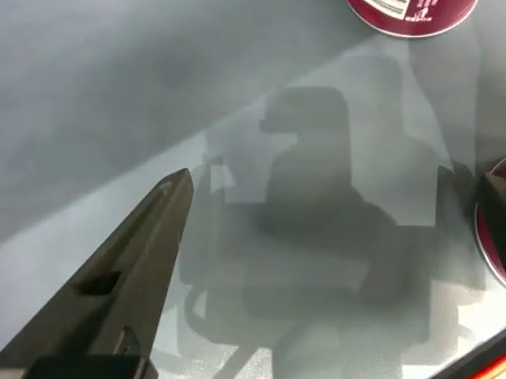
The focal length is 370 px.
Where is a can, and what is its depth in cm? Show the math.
Location: (411, 15)
Opposite edges: (357, 15), (468, 15)
Apparent size = 468 - 357 = 111 px
Actual size ≈ 5.3 cm
Distance = focal length × actual size / apparent size = 370 × 5.3 / 111 = 17.7 cm
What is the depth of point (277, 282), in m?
0.156
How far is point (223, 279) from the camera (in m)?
0.158
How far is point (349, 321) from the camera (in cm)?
15.1
